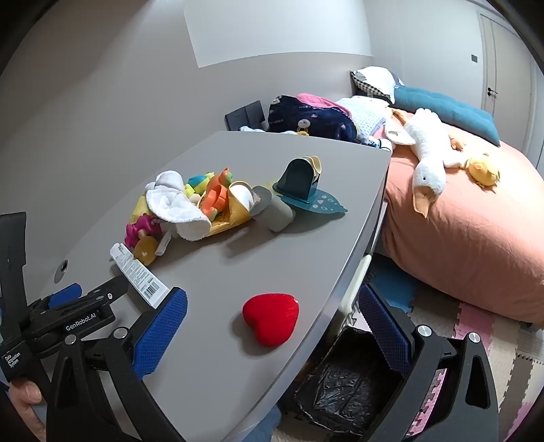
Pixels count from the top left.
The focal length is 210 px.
Which has the larger depth value, the spot at (x=256, y=366) or the spot at (x=182, y=201)?
The spot at (x=182, y=201), it's more distant.

Tell me the distance between the spot at (x=434, y=281) and the spot at (x=167, y=256).
Around 1023 mm.

Along the viewing direction, how far away is the spot at (x=344, y=263)?
About 202 mm.

